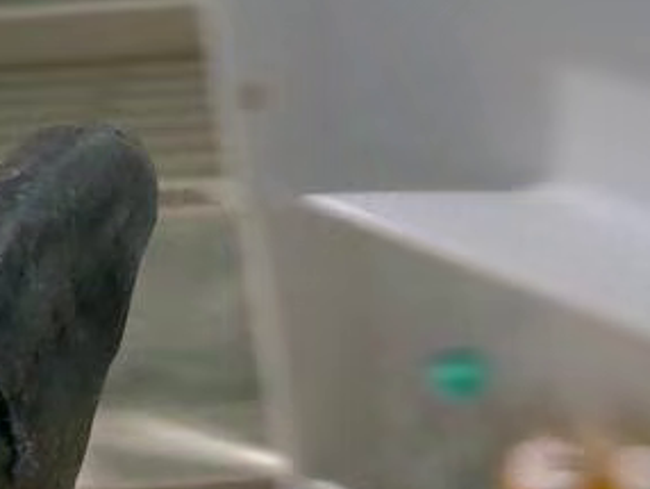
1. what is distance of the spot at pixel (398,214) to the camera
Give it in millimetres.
441
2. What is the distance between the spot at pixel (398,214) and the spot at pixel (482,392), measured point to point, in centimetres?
13.6
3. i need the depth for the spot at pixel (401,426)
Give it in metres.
0.559
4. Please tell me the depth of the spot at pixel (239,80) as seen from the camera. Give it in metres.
0.418
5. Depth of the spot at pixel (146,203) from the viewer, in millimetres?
96
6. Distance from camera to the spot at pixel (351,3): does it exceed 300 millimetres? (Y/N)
Y.
